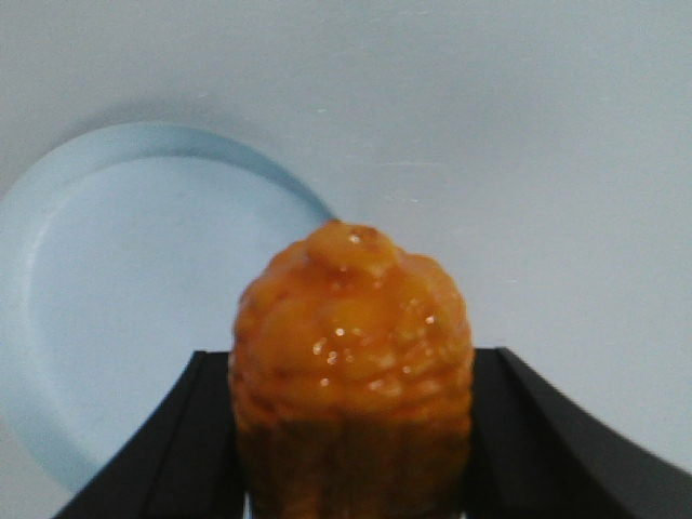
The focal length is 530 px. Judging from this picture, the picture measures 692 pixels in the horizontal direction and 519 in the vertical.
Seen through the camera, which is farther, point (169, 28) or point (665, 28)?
point (169, 28)

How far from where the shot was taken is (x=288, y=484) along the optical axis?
8.7cm

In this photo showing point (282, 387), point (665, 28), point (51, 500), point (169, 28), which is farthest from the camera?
point (51, 500)

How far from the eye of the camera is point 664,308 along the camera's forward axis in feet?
0.705

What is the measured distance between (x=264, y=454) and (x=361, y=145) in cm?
15.5

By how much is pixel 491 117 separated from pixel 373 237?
143mm

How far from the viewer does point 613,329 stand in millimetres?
218

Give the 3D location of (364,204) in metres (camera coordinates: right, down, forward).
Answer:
(0.009, -0.018, 0.224)

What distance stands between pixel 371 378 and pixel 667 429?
0.648 feet

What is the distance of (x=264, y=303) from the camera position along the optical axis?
0.088 m

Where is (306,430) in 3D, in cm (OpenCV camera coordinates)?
(-0.6, 2.8, 8.2)

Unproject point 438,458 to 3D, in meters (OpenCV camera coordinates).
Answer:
(0.016, 0.035, 0.088)

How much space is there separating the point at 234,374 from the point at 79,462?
20.8cm

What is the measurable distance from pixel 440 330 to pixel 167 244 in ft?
0.578

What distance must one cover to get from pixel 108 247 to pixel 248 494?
0.175 m

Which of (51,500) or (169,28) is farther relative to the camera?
(51,500)

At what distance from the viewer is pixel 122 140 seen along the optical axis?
0.764 feet

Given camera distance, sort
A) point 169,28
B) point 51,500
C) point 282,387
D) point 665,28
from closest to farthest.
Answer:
point 282,387 < point 665,28 < point 169,28 < point 51,500

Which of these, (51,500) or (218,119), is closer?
(218,119)

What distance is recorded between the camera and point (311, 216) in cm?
22.7

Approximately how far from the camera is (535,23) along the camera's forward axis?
0.207 metres

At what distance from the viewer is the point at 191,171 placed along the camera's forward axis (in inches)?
9.09

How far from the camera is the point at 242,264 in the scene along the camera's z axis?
0.233 m
